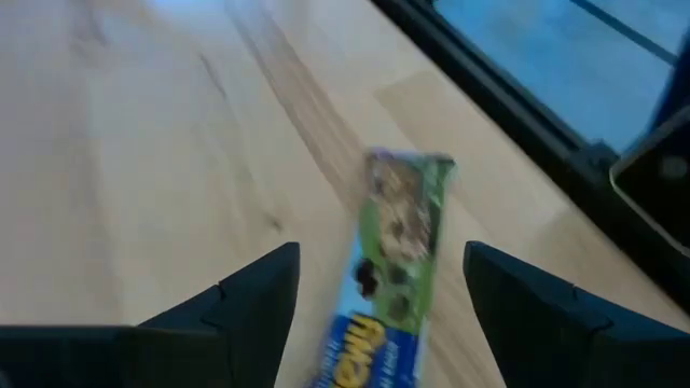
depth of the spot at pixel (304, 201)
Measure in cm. 16cm.
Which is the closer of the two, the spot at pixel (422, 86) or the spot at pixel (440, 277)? The spot at pixel (440, 277).
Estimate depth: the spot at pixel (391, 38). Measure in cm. 22cm.
